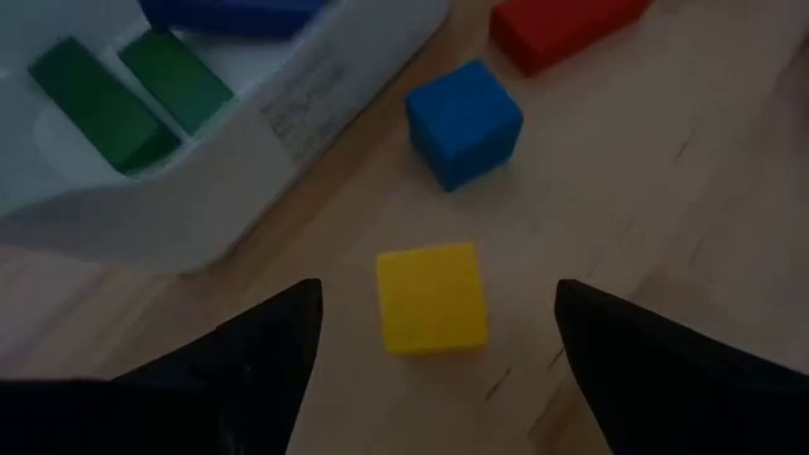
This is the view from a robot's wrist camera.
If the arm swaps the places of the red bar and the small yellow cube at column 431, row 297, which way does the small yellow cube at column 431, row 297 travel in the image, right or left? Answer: right
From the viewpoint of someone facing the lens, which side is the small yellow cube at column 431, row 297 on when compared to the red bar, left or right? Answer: right
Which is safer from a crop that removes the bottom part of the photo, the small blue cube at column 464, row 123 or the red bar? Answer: the red bar
